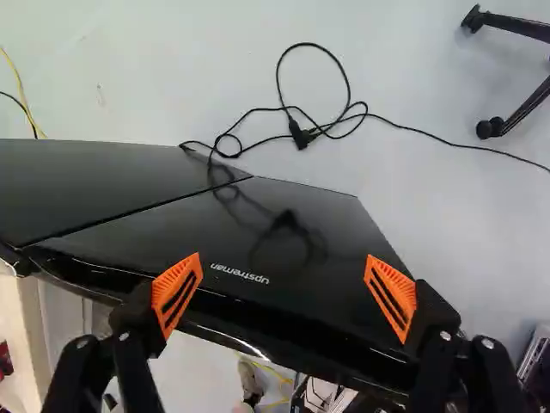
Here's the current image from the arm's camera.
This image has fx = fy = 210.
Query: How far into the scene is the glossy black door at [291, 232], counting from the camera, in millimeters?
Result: Roughly 370 millimeters.
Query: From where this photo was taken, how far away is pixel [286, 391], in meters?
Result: Roughly 1.283 meters.
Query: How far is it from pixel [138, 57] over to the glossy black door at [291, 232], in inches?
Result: Roughly 46.9 inches.
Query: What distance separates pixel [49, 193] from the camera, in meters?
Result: Roughly 0.310 meters.
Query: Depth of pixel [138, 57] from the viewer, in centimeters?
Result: Roughly 94.3 centimeters.
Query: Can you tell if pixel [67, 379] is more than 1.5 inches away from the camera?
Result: Yep.
